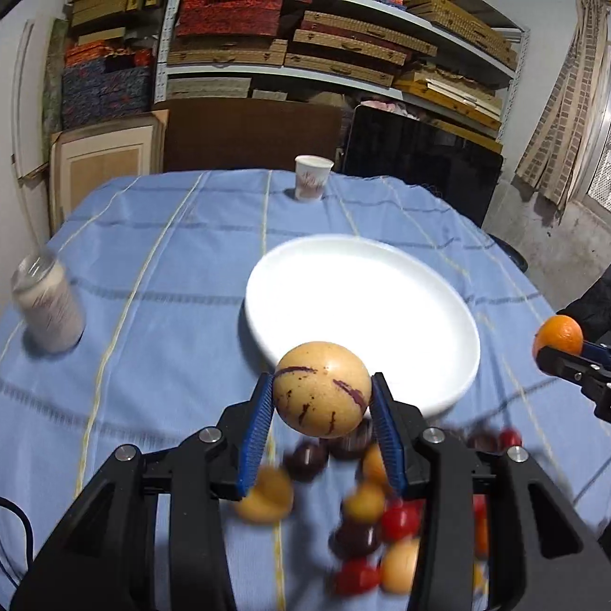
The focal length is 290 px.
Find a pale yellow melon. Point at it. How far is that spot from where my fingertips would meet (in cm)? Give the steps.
Where the fingertips would meet: at (320, 385), depth ≈ 13.1 cm
Pale yellow melon: at (323, 389), depth ≈ 10.1 cm
Forward = object depth - fingertip depth = 10.1 - 13.1 = -3.0 cm
Right of the fingertips ≈ 0.1 cm
Down from the fingertips ≈ -0.6 cm
Distance = sqrt(forward^2 + right^2 + down^2) = sqrt((-3.0)^2 + 0.1^2 + (-0.6)^2) = 3.1 cm
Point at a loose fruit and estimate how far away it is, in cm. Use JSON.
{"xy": [363, 513], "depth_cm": 16.0}
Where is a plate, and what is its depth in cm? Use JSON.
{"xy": [363, 320], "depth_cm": 31.8}
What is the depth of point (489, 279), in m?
0.460
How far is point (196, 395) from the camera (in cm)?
22.1
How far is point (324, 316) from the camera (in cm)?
31.1
